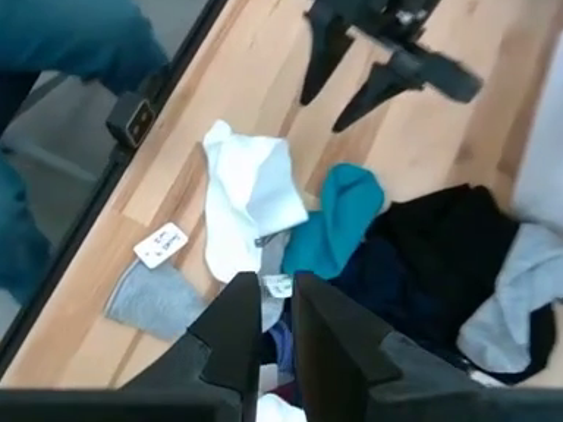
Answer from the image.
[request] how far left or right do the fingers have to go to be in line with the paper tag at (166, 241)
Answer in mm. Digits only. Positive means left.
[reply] 74
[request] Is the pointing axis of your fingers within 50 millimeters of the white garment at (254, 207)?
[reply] No
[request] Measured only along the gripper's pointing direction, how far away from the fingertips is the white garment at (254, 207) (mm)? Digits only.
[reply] 371
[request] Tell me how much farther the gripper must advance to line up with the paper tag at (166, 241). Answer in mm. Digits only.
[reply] 357
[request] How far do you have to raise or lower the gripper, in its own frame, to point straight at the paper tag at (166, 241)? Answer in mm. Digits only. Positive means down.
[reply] 147
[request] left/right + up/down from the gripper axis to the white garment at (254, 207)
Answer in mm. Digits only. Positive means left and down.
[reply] (-18, 115)
